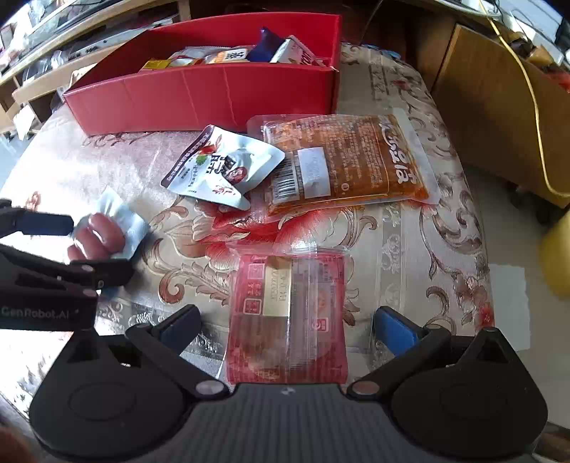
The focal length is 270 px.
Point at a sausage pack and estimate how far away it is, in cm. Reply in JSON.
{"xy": [103, 232], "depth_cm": 15.6}
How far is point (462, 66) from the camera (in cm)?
24.2
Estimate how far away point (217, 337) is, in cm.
14.4
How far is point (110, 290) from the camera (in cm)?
15.4
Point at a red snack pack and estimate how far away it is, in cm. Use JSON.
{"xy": [289, 317], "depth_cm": 12.4}
